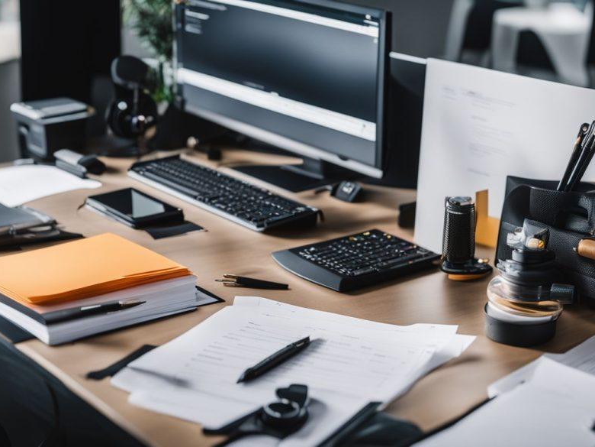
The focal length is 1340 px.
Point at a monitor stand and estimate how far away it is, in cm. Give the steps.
Position in the image: (297, 174)
Edges: (231, 168), (348, 176)
Size in the image = sqrt((348 - 231)^2 + (176 - 168)^2) = 117 px
Physical size ≈ 20.7 cm
Distance from the camera = focal length * physical size / size in the image = 1340 * 20.7 / 117 = 237.1 cm
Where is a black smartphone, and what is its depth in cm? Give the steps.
Position in the image: (135, 208)
Edges: (86, 199), (184, 217)
Size in the image = sqrt((184 - 86)^2 + (217 - 199)^2) = 100 px
Physical size ≈ 16.0 cm
Distance from the camera = focal length * physical size / size in the image = 1340 * 16.0 / 100 = 214.4 cm
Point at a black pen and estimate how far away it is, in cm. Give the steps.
Position in the image: (89, 311)
Edges: (44, 318), (146, 301)
Size in the image = sqrt((146 - 44)^2 + (318 - 301)^2) = 103 px
Physical size ≈ 13.3 cm
Distance from the camera = focal length * physical size / size in the image = 1340 * 13.3 / 103 = 173.0 cm
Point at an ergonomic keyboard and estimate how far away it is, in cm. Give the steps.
Position in the image: (223, 194)
Edges: (133, 164), (314, 224)
Size in the image = sqrt((314 - 133)^2 + (224 - 164)^2) = 191 px
Physical size ≈ 31.6 cm
Distance from the camera = focal length * physical size / size in the image = 1340 * 31.6 / 191 = 221.7 cm
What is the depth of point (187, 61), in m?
2.518
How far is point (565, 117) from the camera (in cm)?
188.5
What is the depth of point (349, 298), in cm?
186.1
